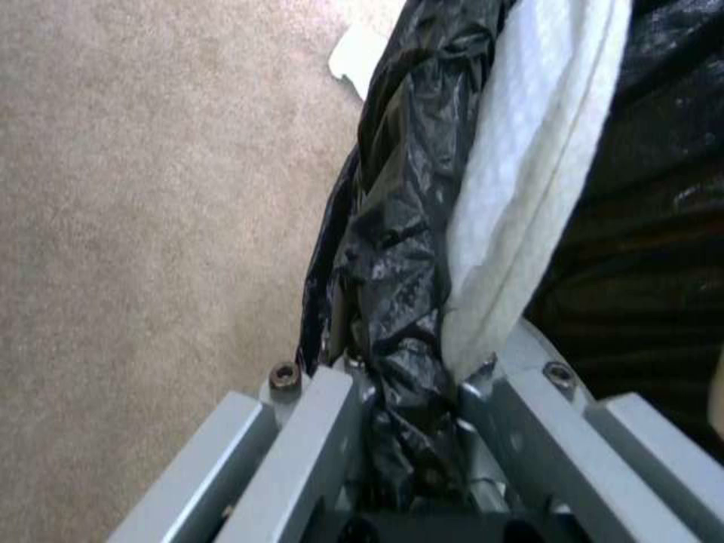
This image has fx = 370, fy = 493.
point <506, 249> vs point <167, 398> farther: Point <167, 398>
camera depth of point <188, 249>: 0.394 metres
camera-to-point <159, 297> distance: 0.367 metres
